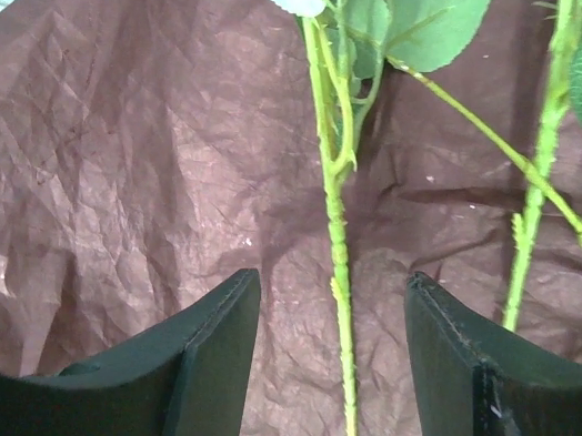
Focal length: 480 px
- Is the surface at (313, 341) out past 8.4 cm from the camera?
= yes
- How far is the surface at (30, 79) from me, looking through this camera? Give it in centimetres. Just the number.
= 17.2
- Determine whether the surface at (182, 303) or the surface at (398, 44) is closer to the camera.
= surface at (398, 44)
